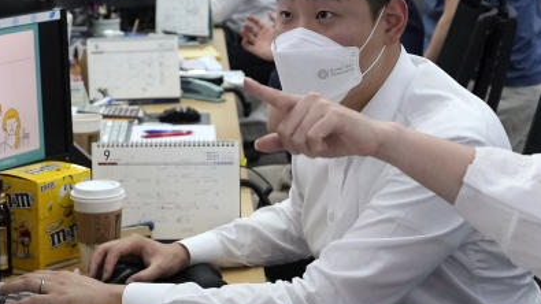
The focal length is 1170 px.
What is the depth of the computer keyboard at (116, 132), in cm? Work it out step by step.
Endpoints: (99, 130), (133, 130)
True span: about 7.8 cm
Span in pixels = 133 - 99 = 34 px
Depth = focal length * true span / span in pixels = 1170 * 7.8 / 34 = 268.4 cm
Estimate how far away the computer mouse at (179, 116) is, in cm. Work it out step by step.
Endpoints: (158, 116), (201, 115)
True span: about 10.8 cm
Span in pixels = sqrt((201 - 158)^2 + (116 - 115)^2) = 43 px
Depth = focal length * true span / span in pixels = 1170 * 10.8 / 43 = 293.9 cm
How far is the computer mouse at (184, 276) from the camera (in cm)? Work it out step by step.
Endpoints: (112, 271), (223, 276)
True span: about 17.7 cm
Span in pixels = sqrt((223 - 112)^2 + (276 - 271)^2) = 111 px
Depth = focal length * true span / span in pixels = 1170 * 17.7 / 111 = 186.6 cm
